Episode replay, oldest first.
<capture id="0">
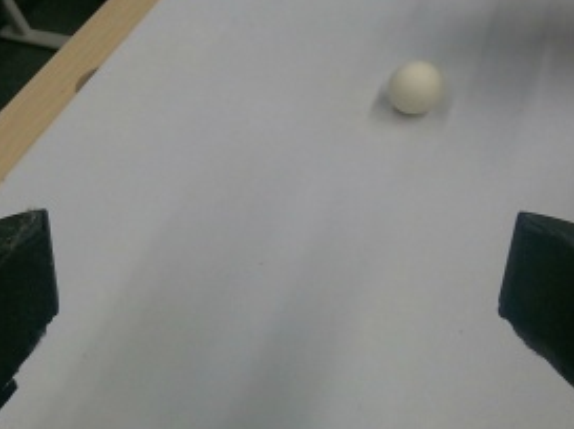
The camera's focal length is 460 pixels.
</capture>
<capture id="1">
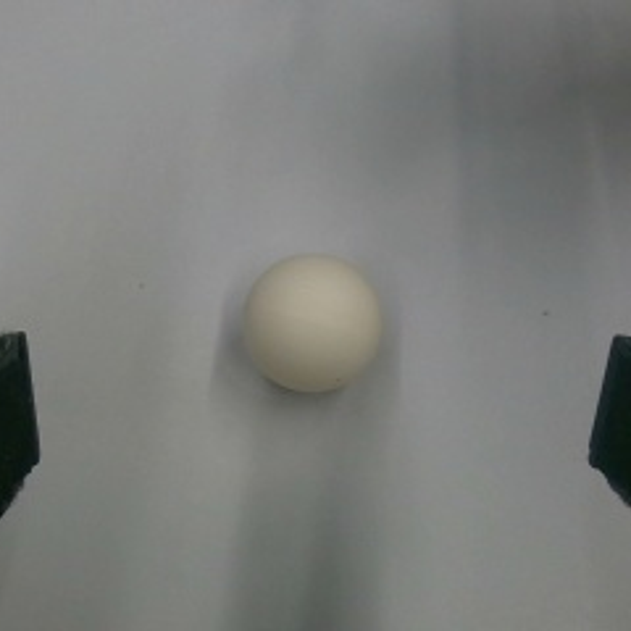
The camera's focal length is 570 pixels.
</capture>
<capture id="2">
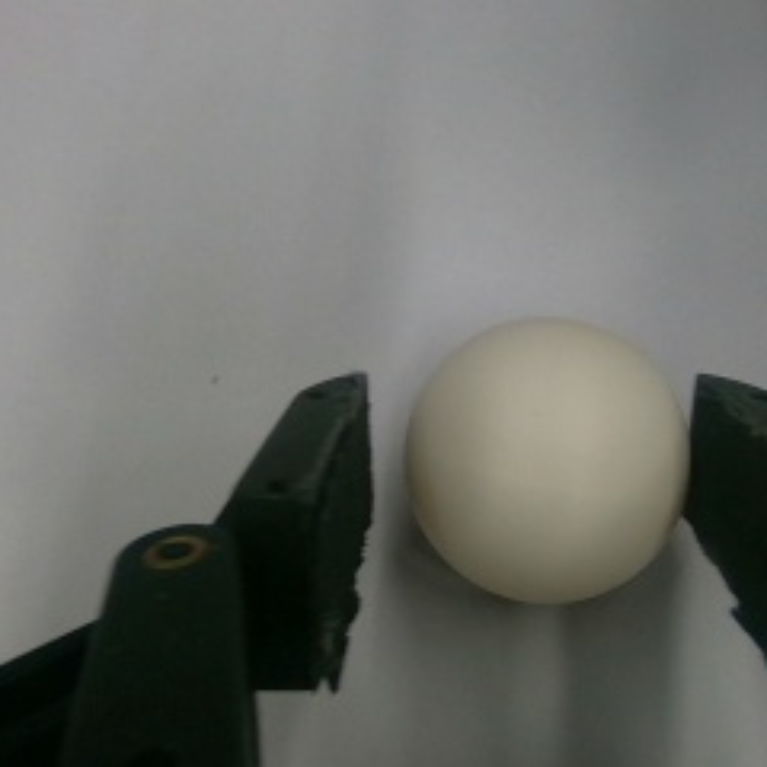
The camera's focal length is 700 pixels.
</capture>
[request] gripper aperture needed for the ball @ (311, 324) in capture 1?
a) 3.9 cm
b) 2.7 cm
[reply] a
